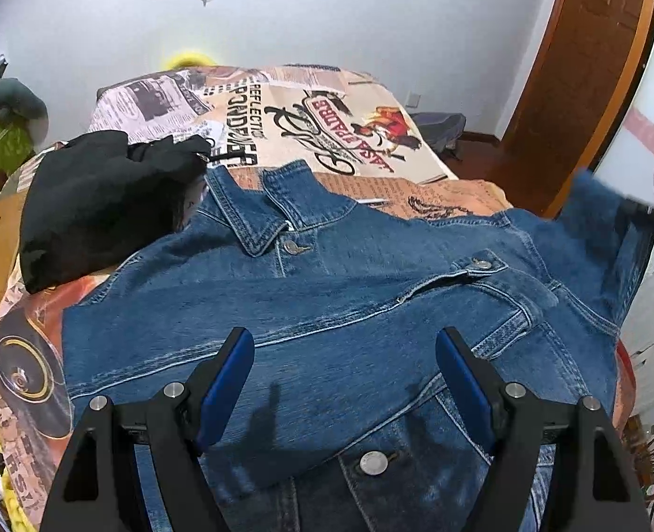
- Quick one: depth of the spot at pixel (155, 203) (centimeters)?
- 26.1 cm
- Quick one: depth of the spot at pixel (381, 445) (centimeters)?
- 15.1 cm
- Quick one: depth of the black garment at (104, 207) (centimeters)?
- 21.9 cm
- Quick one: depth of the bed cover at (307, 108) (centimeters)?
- 55.4 cm
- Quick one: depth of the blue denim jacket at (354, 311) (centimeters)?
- 23.9 cm
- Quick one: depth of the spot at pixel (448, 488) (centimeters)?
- 11.8 cm
